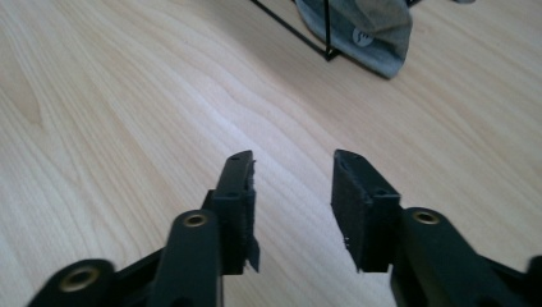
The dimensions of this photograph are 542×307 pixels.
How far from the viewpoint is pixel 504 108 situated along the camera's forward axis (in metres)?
0.224

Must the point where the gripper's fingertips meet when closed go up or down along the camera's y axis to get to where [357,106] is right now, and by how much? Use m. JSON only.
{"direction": "up", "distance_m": 0.041}

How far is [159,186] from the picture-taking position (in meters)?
0.160

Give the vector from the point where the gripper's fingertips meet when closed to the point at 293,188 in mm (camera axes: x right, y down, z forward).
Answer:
(5, 15, 56)

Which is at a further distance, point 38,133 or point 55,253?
point 38,133

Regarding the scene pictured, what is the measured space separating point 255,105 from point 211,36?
3.06 inches

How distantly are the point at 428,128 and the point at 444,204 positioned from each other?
58 millimetres

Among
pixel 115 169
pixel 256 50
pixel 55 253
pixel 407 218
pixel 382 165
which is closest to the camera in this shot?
pixel 407 218

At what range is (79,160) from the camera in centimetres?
16.2

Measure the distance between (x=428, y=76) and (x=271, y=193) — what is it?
17.3 cm

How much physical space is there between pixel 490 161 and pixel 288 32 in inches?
7.22

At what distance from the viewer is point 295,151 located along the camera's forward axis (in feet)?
0.595

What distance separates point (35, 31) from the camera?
20.7 cm

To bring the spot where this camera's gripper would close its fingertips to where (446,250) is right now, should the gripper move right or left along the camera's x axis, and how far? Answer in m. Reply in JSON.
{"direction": "right", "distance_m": 0.028}

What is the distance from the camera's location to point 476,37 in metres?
0.268

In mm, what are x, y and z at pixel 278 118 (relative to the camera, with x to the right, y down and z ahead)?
(5, -24, 192)

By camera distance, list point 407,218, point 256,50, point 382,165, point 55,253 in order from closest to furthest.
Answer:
point 407,218 < point 55,253 < point 382,165 < point 256,50

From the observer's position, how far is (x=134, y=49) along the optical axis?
0.209 meters

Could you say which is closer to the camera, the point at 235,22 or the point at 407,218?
the point at 407,218

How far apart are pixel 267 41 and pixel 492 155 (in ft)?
0.623

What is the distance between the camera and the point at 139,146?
0.559ft

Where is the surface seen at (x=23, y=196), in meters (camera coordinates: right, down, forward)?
(-0.133, 0.023, 0.149)

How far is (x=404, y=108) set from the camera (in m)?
0.211

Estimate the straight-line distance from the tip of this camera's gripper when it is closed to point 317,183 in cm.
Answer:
6.4

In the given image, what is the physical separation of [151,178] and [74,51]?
122 mm

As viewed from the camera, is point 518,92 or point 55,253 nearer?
point 55,253

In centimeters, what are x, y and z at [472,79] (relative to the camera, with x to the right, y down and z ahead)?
(17.3, -6.3, 23.6)
